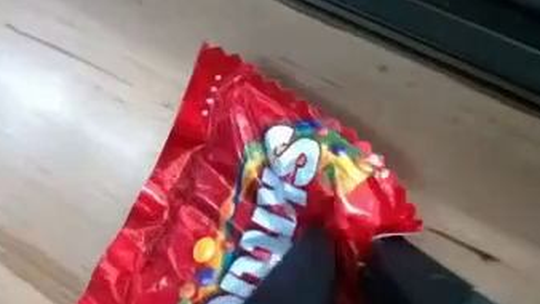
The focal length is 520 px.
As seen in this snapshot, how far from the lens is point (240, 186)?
0.10 m

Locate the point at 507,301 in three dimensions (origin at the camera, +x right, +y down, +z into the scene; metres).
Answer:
(0.047, 0.030, 0.099)

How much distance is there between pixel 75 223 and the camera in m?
0.13

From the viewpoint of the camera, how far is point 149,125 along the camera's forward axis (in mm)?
128

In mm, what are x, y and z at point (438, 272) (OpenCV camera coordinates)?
(27, 19, 80)

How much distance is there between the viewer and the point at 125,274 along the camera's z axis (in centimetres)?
11.7

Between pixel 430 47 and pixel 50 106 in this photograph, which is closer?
pixel 430 47

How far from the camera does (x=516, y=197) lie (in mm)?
99

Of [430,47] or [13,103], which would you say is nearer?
[430,47]

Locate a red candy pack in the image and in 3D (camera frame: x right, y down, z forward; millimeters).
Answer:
(250, 213), at (-4, 12, 103)

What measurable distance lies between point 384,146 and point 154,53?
61 millimetres

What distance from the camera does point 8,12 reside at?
0.476ft

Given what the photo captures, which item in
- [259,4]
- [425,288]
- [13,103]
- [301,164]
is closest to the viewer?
[425,288]

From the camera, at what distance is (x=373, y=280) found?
0.09 meters

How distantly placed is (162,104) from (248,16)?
30 mm

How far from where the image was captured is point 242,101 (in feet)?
0.35

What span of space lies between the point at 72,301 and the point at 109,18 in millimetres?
72

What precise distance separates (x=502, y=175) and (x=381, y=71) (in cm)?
3.3
